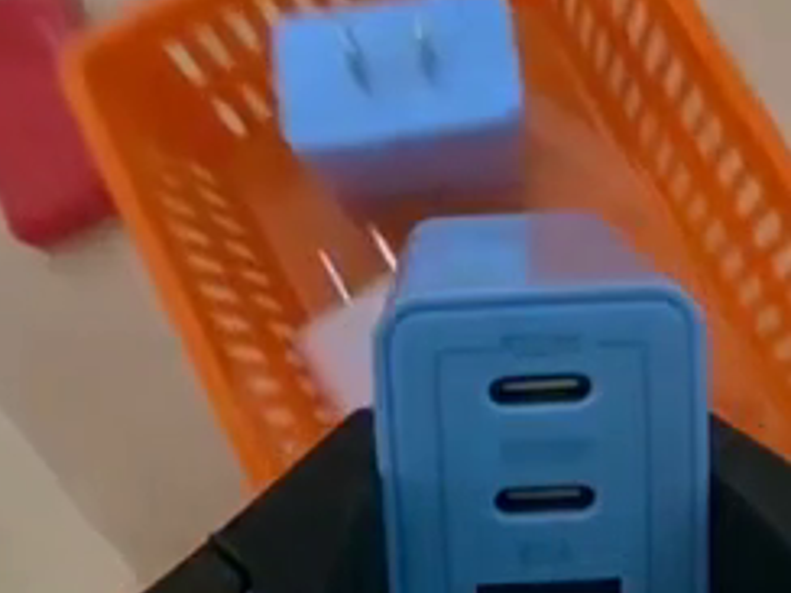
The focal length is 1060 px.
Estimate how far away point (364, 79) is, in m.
0.195
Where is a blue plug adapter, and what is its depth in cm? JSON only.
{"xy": [393, 85], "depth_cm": 19.5}
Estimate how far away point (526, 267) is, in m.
0.095
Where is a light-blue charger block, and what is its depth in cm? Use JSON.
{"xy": [543, 403], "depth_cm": 8.5}
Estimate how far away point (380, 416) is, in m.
0.086
